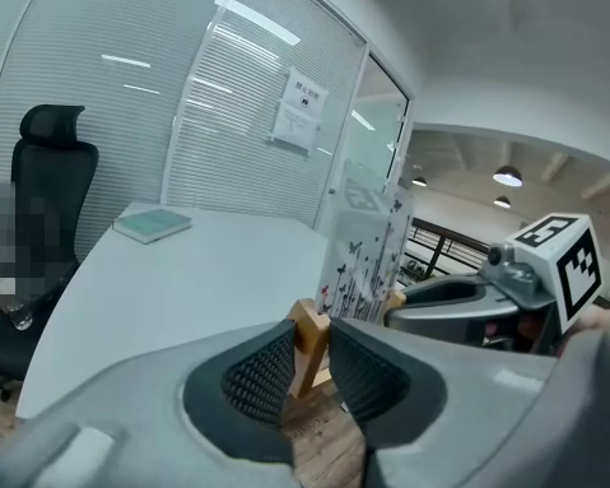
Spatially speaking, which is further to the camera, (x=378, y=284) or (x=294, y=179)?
(x=294, y=179)

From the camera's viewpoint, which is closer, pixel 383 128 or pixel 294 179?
pixel 294 179

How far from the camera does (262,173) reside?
3.793 ft

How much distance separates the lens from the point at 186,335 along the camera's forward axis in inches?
11.80

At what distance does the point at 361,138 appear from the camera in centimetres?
155.3

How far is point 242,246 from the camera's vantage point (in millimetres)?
710

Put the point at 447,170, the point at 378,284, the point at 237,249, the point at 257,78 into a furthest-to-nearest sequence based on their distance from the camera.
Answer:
the point at 447,170
the point at 257,78
the point at 237,249
the point at 378,284

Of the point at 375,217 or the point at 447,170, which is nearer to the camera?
the point at 375,217

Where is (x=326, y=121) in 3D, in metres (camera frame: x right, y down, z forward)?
(0.154, -0.905, 1.251)

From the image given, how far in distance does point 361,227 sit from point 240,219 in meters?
0.986

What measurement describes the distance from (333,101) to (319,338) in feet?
5.178

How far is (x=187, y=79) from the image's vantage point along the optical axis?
2.266 ft

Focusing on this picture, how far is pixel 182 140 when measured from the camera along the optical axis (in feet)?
2.703

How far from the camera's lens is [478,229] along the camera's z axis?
3.966 meters

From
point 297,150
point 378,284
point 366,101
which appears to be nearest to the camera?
point 378,284

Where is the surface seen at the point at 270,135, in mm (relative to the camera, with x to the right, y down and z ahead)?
(-220, -668, 1076)

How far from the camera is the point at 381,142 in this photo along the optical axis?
68.31 inches

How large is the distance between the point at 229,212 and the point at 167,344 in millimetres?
938

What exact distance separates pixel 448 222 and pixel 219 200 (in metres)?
5.717

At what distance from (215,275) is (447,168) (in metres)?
5.855

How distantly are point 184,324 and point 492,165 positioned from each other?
5.687m

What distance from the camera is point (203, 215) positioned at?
2.979 ft

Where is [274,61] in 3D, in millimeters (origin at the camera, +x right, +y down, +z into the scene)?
(-203, -1096, 869)
